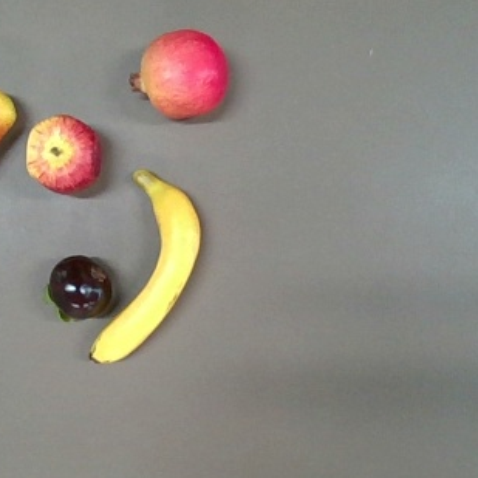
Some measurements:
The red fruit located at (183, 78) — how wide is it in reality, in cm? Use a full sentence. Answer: Edge to edge, the red fruit located at (183, 78) spans 7.8 cm.
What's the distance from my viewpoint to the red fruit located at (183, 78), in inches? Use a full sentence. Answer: The red fruit located at (183, 78) has a depth from the camera of 19.9 in.
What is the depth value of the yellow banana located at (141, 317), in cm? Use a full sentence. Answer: The distance between the lens and the yellow banana located at (141, 317) is 56.6 cm.
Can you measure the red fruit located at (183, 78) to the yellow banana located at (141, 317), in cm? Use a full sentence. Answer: The distance separating the red fruit located at (183, 78) and the yellow banana located at (141, 317) is roughly 21.6 cm.
